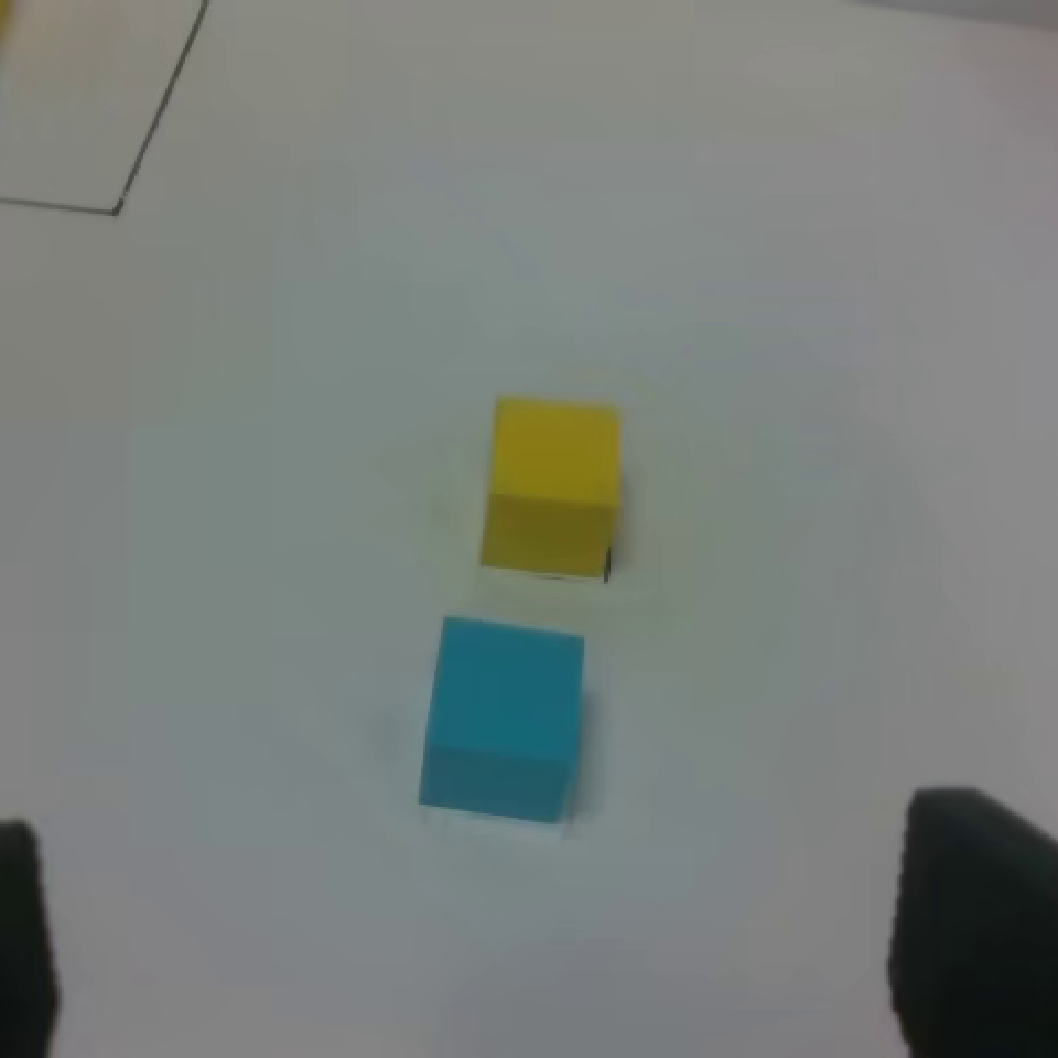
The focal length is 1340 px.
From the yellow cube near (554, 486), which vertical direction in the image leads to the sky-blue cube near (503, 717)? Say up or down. Down
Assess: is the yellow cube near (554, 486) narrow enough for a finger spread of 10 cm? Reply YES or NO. YES
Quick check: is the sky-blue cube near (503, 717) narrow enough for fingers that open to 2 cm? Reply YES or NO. NO
